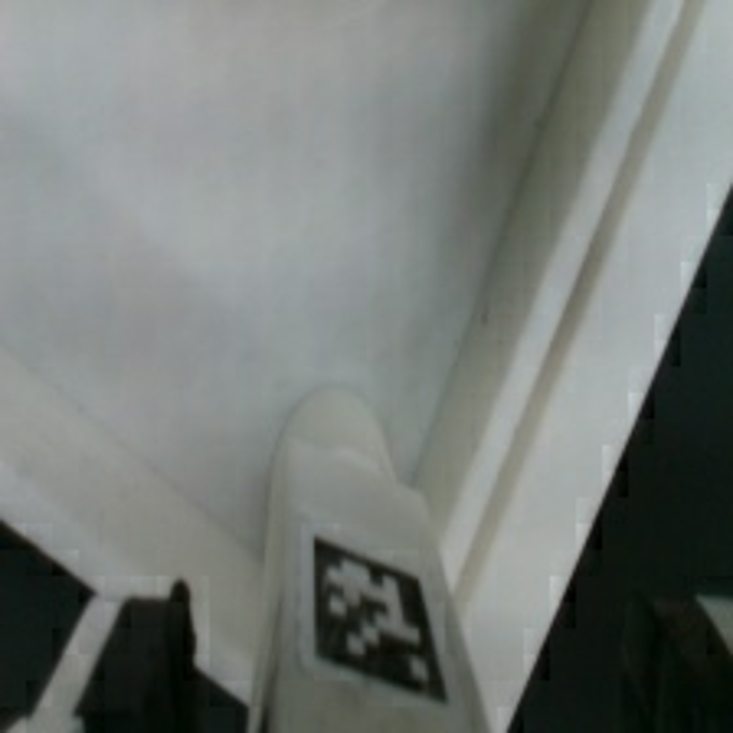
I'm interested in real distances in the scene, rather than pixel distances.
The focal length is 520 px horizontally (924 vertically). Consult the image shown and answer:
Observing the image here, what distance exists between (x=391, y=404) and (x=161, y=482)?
61 millimetres

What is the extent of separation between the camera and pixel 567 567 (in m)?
0.125

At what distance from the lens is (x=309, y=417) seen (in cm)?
13.6

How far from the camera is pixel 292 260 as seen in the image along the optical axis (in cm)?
13.1

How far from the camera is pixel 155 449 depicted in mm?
134

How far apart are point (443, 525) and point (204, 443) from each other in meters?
0.063

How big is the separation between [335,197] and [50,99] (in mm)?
66

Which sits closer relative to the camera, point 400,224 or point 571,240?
point 571,240

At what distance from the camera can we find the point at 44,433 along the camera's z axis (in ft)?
0.384

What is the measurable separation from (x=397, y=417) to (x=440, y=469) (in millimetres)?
16

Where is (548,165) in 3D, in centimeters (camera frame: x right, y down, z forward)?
(4.3, -2.7, 12.8)

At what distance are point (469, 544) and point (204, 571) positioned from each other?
64mm

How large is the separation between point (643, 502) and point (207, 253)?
0.133 metres

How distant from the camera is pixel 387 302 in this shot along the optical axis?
0.137m

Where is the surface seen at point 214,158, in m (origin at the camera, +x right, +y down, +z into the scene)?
(-0.038, -0.027, 0.125)

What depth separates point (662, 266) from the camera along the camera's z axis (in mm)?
115

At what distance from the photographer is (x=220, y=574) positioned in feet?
0.425

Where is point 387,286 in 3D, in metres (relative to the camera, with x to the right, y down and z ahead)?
(0.004, -0.011, 0.136)

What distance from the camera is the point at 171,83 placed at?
12.1 cm
